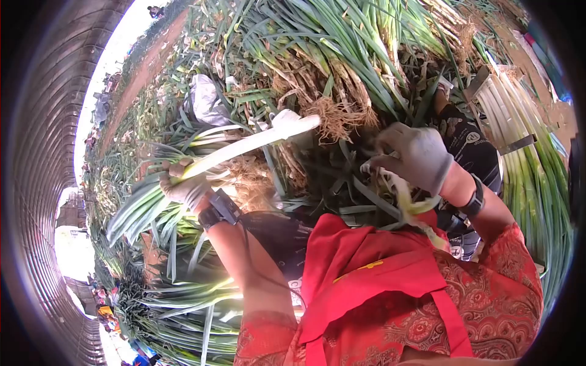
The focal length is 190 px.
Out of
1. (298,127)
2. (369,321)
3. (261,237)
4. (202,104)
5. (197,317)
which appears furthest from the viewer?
(202,104)

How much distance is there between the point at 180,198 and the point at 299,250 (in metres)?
0.282

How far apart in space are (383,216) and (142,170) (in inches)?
82.55

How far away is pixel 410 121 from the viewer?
53.8cm

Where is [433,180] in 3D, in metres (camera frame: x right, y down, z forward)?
(0.186, -0.001, 0.207)

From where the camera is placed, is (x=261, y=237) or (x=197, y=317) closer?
(x=261, y=237)

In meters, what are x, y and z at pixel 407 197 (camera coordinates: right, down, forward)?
(0.239, 0.037, 0.359)

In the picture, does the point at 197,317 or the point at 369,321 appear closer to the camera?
the point at 369,321

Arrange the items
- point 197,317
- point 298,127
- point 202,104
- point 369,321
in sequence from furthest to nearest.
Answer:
1. point 202,104
2. point 197,317
3. point 298,127
4. point 369,321

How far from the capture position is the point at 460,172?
0.198m

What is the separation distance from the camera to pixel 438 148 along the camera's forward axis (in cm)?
20.9

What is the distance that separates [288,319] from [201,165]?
1.072ft

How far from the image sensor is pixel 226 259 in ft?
1.073

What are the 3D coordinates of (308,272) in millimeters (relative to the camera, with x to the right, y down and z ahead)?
(26, 206, 384)

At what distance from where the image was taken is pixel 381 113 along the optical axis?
0.597 meters

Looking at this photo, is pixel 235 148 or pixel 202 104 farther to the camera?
pixel 202 104

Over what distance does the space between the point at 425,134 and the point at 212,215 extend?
1.284 ft

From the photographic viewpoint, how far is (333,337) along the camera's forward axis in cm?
18.0

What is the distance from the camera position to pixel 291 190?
2.679 feet

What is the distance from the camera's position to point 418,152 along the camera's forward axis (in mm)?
208

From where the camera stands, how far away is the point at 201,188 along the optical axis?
1.147 feet

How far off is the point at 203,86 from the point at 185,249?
0.960 m

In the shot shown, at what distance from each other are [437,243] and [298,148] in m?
0.564
